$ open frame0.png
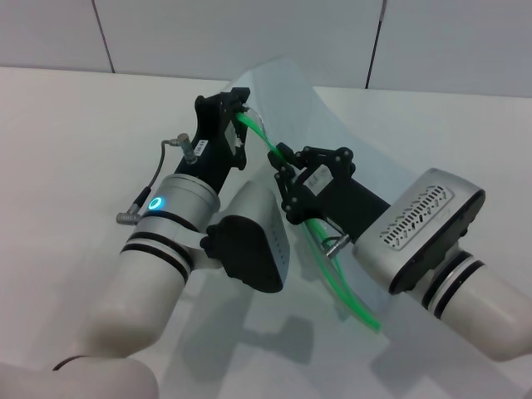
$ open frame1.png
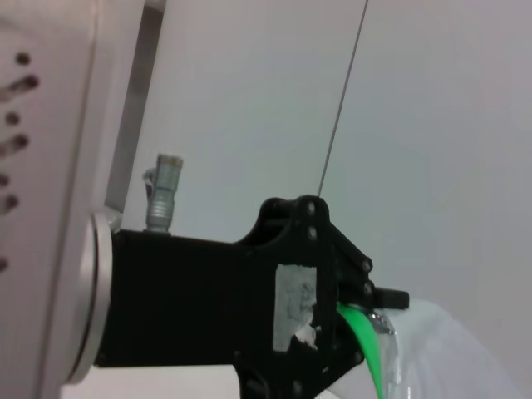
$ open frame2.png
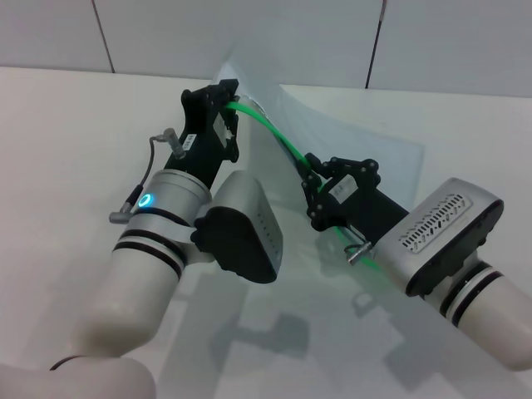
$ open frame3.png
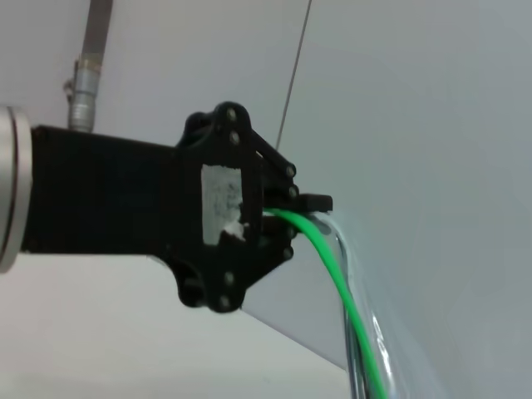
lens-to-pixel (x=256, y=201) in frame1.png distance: 0.604 m
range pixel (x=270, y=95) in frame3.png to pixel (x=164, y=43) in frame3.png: 0.189 m
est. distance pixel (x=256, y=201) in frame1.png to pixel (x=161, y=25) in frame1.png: 0.326 m
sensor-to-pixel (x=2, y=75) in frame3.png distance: 0.692 m
